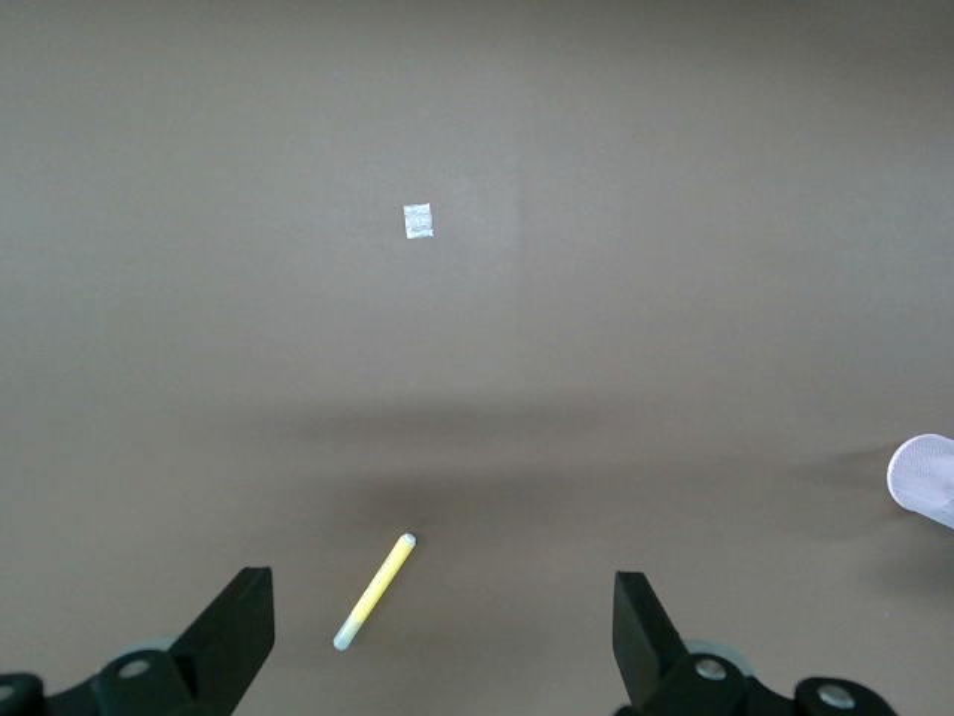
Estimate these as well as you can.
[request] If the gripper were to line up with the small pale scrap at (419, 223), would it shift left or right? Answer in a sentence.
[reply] From the hand's current position, the small pale scrap at (419, 223) is to the left.
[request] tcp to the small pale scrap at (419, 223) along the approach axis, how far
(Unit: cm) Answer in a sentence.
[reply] Only counting the approach direction, the small pale scrap at (419, 223) is forward of the fingertip plane by 37.4 cm.
